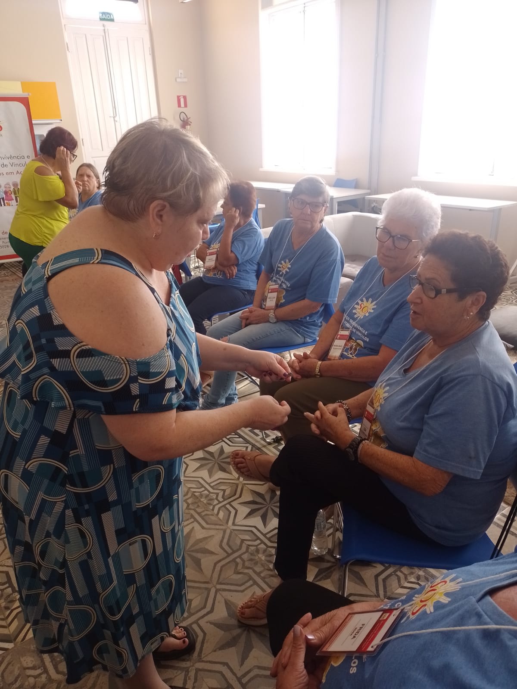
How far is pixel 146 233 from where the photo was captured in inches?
37.8

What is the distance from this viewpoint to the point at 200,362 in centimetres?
148

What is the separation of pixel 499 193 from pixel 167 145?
543 centimetres

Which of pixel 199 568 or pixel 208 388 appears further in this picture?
pixel 208 388

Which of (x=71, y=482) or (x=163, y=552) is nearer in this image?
(x=71, y=482)

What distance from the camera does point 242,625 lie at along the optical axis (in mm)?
1661

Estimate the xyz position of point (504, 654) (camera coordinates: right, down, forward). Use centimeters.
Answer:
(37, 46, 72)

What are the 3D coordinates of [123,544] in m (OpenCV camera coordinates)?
(-0.31, 0.45, 1.09)

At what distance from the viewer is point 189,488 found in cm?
236

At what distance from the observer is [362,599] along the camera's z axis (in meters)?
1.74

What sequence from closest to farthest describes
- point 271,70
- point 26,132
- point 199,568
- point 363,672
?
point 363,672, point 199,568, point 26,132, point 271,70

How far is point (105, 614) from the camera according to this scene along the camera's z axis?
1.14m

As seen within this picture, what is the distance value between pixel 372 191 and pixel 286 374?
547 cm

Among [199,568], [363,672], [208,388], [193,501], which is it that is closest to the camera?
[363,672]

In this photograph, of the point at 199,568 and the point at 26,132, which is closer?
the point at 199,568

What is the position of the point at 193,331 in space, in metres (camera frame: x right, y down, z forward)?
(-0.16, -0.03, 1.20)

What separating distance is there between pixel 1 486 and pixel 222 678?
3.06 feet

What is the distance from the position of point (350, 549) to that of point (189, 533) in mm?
959

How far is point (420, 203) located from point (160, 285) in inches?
49.0

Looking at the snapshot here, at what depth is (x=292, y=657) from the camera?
979 mm

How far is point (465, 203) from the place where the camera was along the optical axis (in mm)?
5039

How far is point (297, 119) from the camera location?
769cm

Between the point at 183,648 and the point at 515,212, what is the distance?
5.43 m
